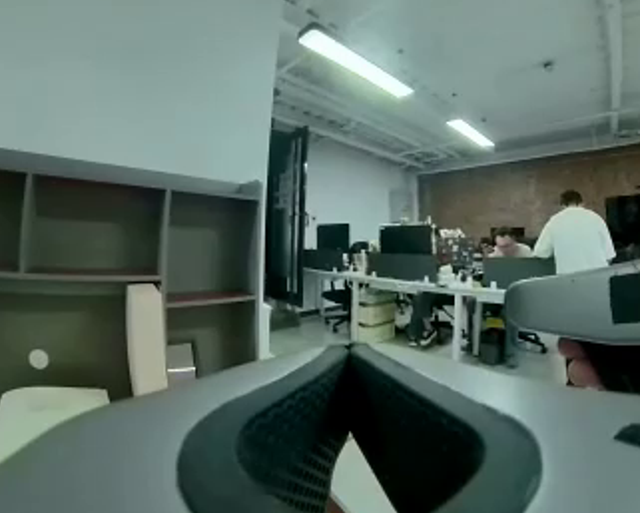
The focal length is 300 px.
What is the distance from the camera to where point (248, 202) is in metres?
0.87

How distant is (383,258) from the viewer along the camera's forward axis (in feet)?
9.69

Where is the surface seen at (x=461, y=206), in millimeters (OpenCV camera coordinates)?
(2465, -821, 4859)

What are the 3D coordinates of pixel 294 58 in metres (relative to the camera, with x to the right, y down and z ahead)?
(-0.248, -1.703, 2.261)

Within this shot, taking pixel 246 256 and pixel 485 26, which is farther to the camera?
pixel 485 26

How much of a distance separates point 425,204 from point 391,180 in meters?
0.83

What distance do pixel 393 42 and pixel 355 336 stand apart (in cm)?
294.9

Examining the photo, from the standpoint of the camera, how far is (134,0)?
1.957ft

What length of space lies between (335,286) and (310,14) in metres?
3.21

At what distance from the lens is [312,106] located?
11.122ft

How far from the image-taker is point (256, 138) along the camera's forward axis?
92.3cm

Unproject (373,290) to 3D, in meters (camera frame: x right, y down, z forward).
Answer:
(0.572, 0.370, 3.219)

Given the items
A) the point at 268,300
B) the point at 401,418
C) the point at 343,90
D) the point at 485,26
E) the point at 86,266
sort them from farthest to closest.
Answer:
1. the point at 268,300
2. the point at 343,90
3. the point at 485,26
4. the point at 86,266
5. the point at 401,418

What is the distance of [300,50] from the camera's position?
7.210ft

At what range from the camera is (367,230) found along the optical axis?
15.594ft

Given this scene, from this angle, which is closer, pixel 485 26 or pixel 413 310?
pixel 485 26

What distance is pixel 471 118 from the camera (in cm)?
355.4

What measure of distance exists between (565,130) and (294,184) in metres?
4.13

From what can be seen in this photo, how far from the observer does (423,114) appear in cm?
350.4

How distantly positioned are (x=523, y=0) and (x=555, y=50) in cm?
81.4

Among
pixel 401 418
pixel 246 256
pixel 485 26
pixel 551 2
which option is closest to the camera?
pixel 401 418

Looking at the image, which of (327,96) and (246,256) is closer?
(246,256)

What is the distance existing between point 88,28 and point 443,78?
3099 millimetres
